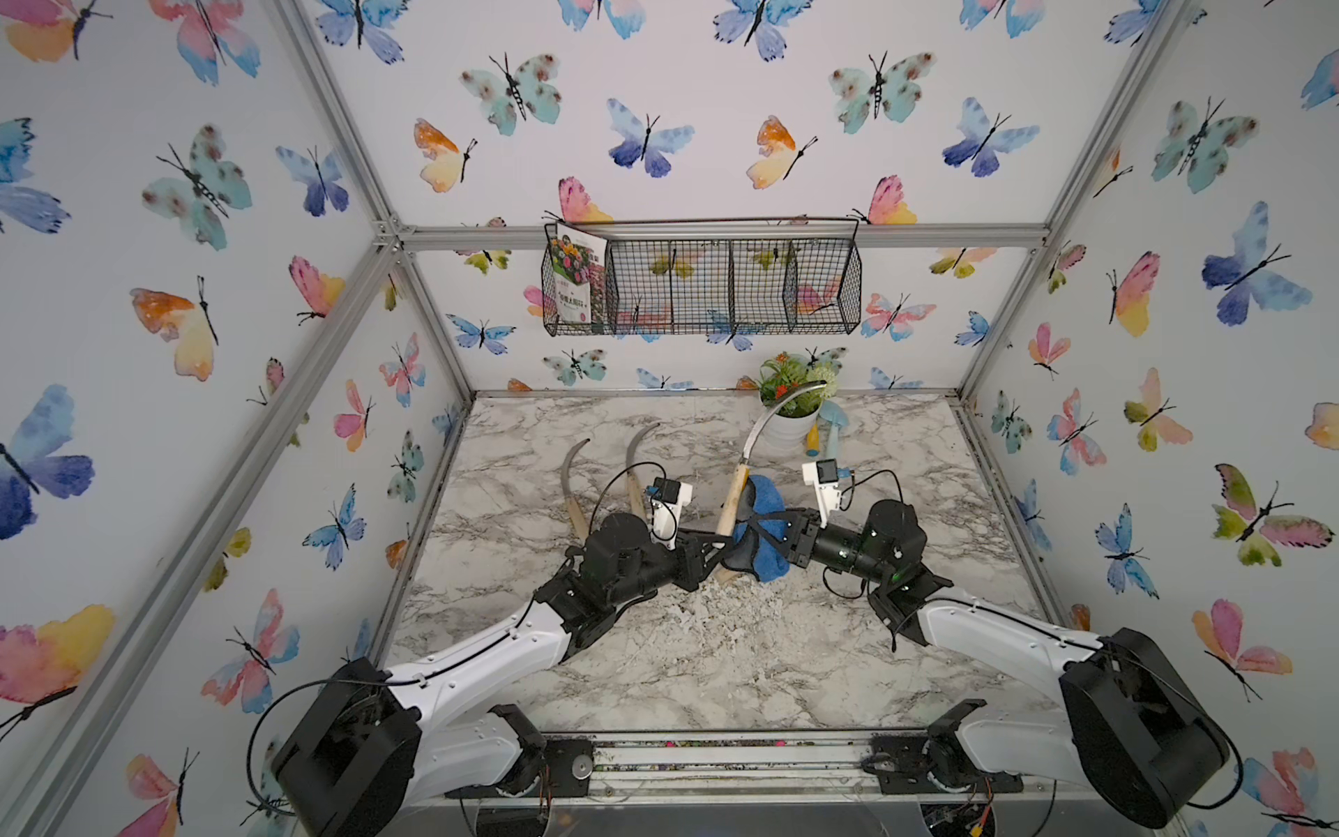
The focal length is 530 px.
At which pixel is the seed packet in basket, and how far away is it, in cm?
(577, 257), 89.2 cm
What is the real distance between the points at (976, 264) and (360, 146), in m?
1.104
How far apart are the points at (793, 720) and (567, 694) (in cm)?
35.2
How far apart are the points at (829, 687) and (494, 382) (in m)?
0.962
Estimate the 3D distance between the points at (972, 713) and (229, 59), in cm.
123.0
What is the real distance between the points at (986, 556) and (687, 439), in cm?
61.8
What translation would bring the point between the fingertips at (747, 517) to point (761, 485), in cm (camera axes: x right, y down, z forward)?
2.1, -4.5, 0.1
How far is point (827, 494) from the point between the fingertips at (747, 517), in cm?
11.9
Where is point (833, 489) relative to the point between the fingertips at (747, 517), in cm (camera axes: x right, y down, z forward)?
11.4, -4.3, -4.2
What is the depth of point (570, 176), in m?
0.900
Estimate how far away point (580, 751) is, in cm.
76.3
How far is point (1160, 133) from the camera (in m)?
0.737
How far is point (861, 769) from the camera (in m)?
0.749
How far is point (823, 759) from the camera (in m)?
0.768
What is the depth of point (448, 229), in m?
0.953
